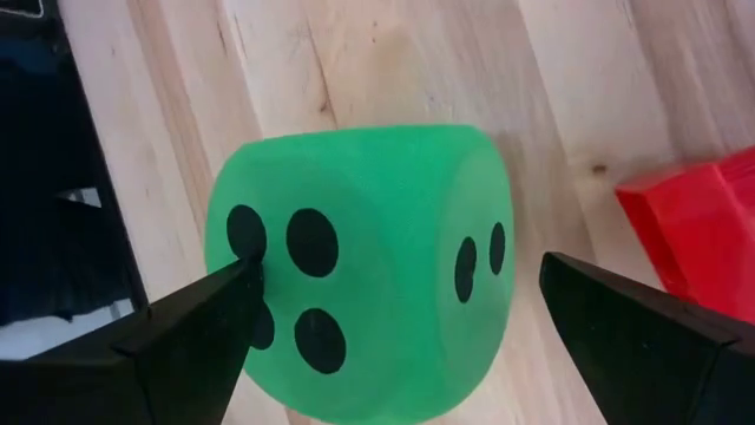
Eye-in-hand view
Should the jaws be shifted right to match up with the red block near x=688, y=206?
Yep.
